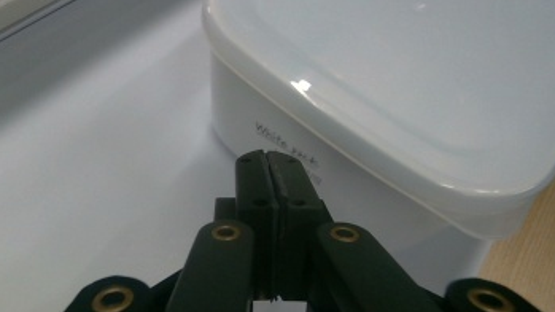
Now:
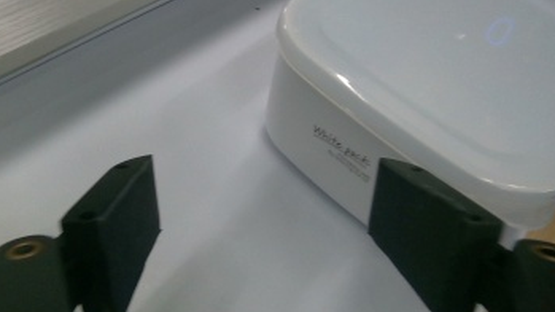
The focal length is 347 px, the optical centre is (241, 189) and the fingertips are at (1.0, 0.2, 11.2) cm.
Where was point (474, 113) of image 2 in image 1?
[435, 101]
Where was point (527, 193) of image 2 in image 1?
[494, 197]
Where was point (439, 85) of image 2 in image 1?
[395, 69]
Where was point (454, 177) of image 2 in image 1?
[406, 182]
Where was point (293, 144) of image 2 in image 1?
[240, 142]
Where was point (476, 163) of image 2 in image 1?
[434, 163]
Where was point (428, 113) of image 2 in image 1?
[380, 106]
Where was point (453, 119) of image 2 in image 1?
[410, 110]
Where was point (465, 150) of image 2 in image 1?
[422, 148]
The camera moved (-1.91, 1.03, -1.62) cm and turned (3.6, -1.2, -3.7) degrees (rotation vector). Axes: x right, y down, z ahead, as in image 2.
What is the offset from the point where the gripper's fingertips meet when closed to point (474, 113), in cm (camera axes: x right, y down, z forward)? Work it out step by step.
Same point in image 1: (435, 101)
Lens distortion: small, but the point shifts too little to triangulate reliably
Depth by eye ≈ 11.6 cm
Right of the camera = (x - centre x) · depth / focal length = (474 - 241) · 11.6 / 347 = 7.8 cm
Down from the camera = (y - centre y) · depth / focal length = (113 - 189) · 11.6 / 347 = -2.5 cm
Offset = (right, down, depth) - fingertips = (7.8, -2.5, 11.6) - (1.0, 0.2, 11.2) = (6.8, -2.7, 0.4) cm
Between the fingers? no
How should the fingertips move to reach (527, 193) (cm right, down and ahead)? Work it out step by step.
Same point in image 1: (494, 197)
Lens distortion: small
With the camera's turn undone = (494, 197) rotated by (-3.6, 1.2, 3.7) degrees = (505, 236)
Shift in y = 236 - 193 = 43 px
Pixels from centre = 236 - 189 = 47 px
Depth = (focal length · move down - pixels from centre · move ahead) / shift = (347 · 1.03 - 47 · (-1.62)) / 43 = (357.41 - (-76.14)) / 43 = 433.55 / 43 = 10.1 cm
Right of the camera = (x - centre x) · depth / focal length = (527 - 241) · 10.1 / 347 = 8.3 cm
Down from the camera = (y - centre y) · depth / focal length = (193 - 189) · 10.1 / 347 = 0.1 cm
Offset = (right, down, depth) - fingertips = (8.3, 0.1, 10.1) - (1.0, 0.2, 11.2) = (7.3, -0.1, -1.1) cm
Between the fingers? no
